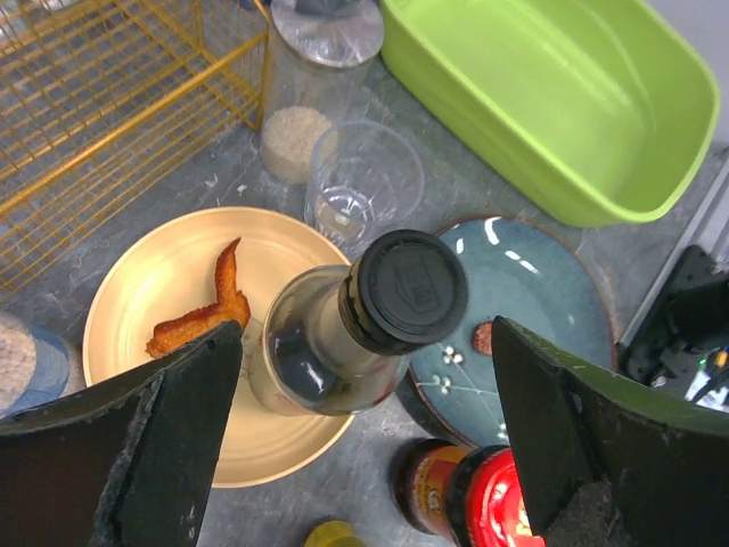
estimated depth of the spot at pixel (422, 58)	40 cm
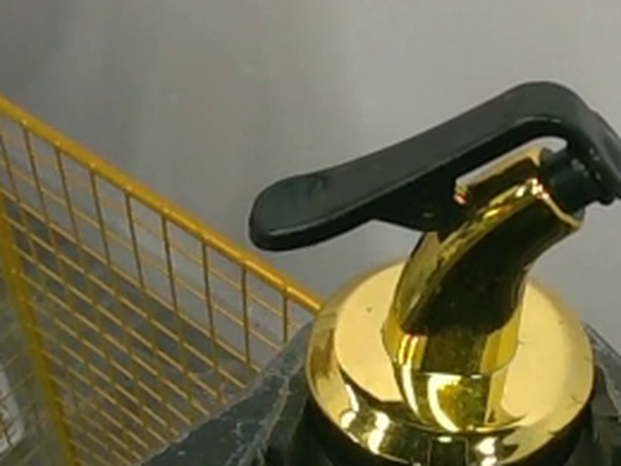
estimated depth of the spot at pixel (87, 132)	56 cm
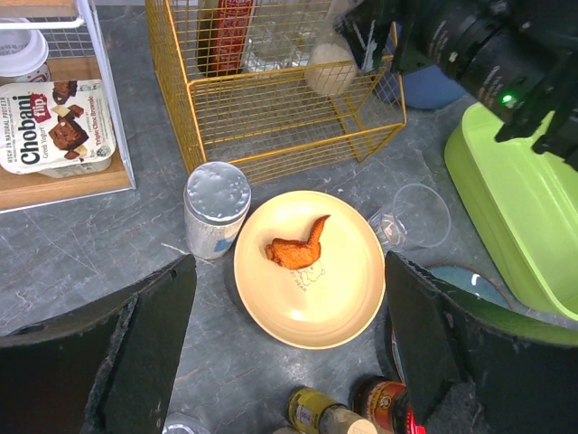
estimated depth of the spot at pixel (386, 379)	41 cm
